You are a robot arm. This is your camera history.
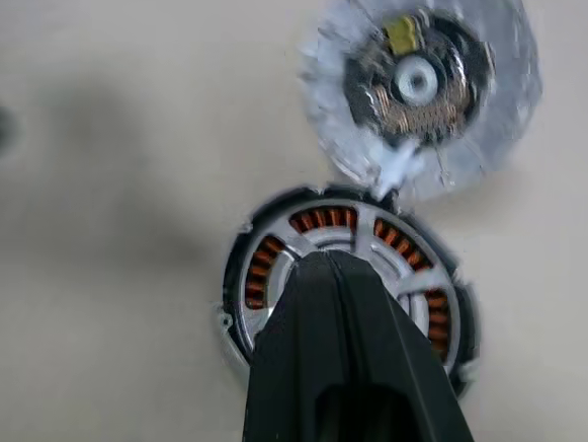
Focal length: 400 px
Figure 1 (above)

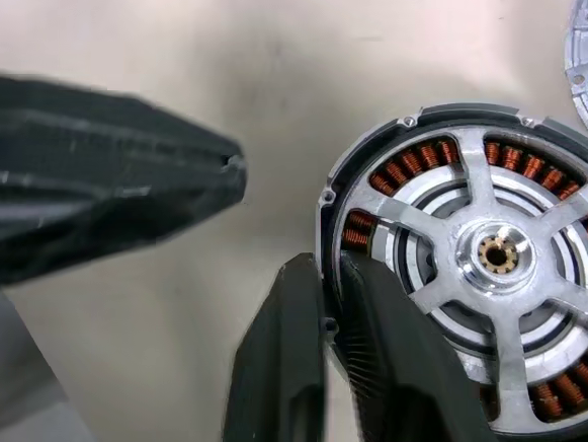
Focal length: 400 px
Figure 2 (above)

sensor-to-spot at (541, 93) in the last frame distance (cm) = 14.5
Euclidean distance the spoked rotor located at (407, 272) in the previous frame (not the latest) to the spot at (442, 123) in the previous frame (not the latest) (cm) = 6.0
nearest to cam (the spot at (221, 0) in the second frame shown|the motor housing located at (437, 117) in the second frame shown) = motor housing located at (437, 117) in the second frame shown
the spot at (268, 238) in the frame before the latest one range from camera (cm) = 14.2
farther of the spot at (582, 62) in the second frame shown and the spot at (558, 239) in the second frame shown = spot at (582, 62) in the second frame shown
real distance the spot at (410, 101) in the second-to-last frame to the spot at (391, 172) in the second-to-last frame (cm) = 2.9
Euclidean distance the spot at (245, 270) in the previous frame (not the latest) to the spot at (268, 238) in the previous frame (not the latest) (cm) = 1.4
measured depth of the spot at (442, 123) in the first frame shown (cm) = 15.6
